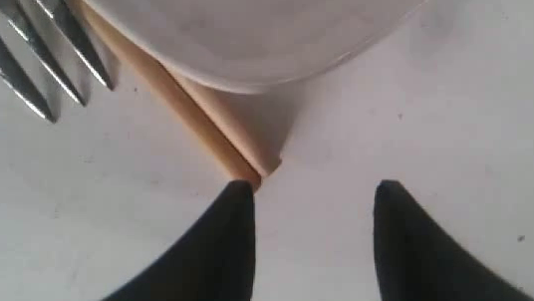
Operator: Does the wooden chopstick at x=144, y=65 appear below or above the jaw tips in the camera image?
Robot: Above
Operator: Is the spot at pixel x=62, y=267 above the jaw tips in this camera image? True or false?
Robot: False
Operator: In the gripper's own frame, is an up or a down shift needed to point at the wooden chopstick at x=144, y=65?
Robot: Up
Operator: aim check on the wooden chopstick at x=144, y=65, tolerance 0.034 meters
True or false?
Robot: False
